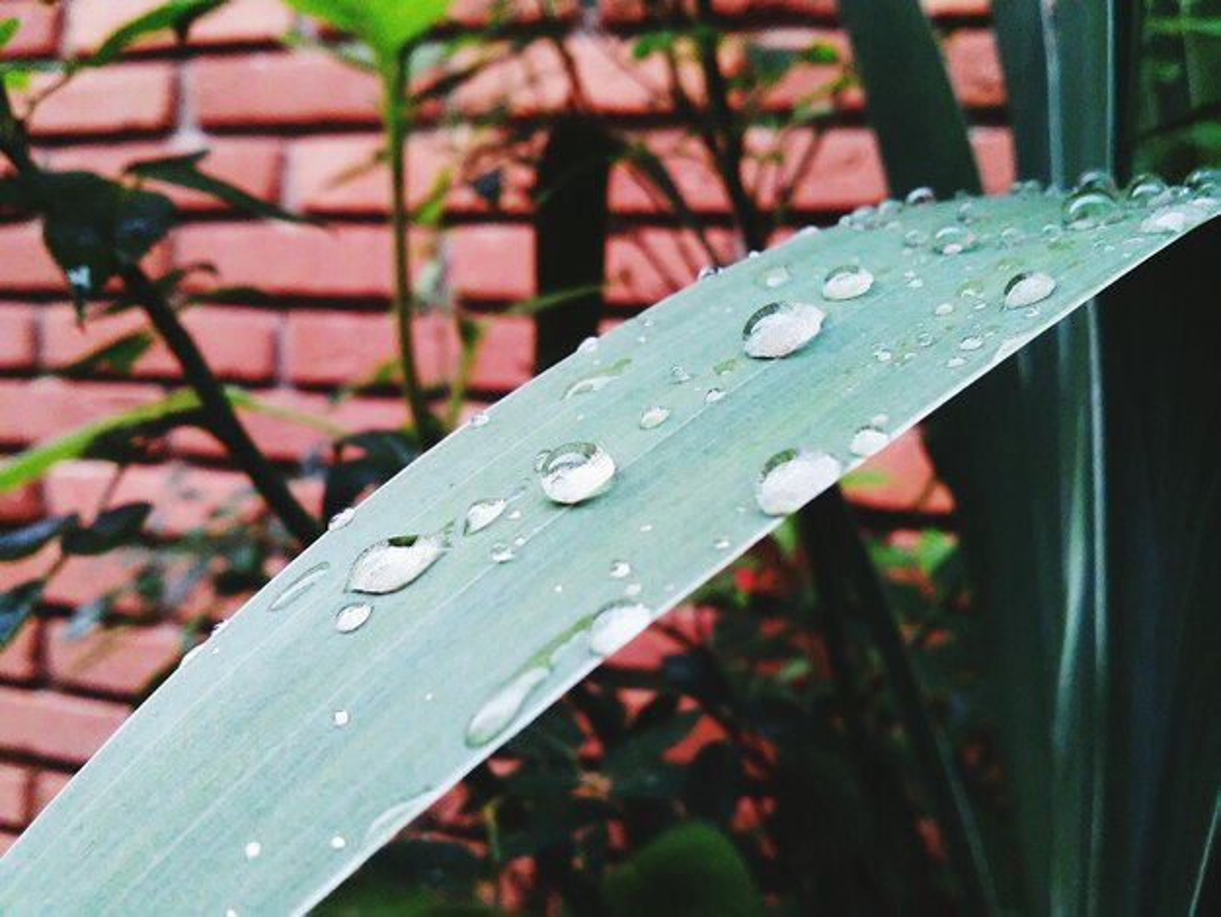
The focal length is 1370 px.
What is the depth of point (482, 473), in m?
0.334
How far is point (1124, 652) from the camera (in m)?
0.445
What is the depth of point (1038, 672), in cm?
48.3
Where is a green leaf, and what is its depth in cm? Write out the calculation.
Location: (207, 186)
Opposite edges: (133, 162), (309, 221)
Apparent span = sqrt((309 - 133)^2 + (221 - 162)^2) = 186 px
True span ≈ 7.4 cm
Distance = focal length * true span / apparent span = 1370 * 7.4 / 186 = 54.5 cm
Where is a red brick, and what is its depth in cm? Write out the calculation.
Location: (379, 346)
Opposite edges: (285, 346), (531, 354)
Apparent span = sqrt((531 - 285)^2 + (354 - 346)^2) = 246 px
True span ≈ 20.2 cm
Distance = focal length * true span / apparent span = 1370 * 20.2 / 246 = 112.5 cm
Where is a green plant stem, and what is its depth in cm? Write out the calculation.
Location: (398, 229)
Opposite edges: (394, 57), (422, 447)
Apparent span = sqrt((422 - 394)^2 + (447 - 57)^2) = 391 px
True span ≈ 17.6 cm
Distance = focal length * true span / apparent span = 1370 * 17.6 / 391 = 61.7 cm
